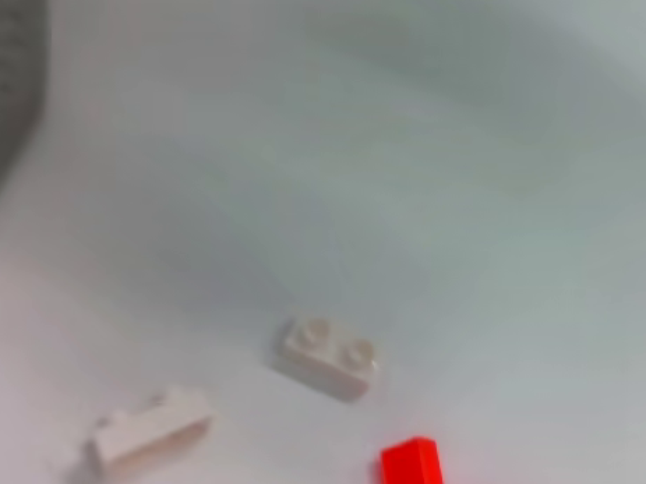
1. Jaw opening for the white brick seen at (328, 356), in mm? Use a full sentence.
The real width of the white brick seen at (328, 356) is roughly 22 mm.
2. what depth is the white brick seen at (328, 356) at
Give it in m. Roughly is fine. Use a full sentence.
The camera is separated from the white brick seen at (328, 356) by 0.28 m.
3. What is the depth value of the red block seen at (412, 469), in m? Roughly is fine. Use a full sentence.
The camera sees the red block seen at (412, 469) at a depth of 0.26 m.
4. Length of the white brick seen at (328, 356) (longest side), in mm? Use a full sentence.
In real life, the white brick seen at (328, 356) is about 36 mm long.
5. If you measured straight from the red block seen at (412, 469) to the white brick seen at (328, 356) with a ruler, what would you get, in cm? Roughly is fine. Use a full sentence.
Going straight from the red block seen at (412, 469) to the white brick seen at (328, 356) covers 4 cm.
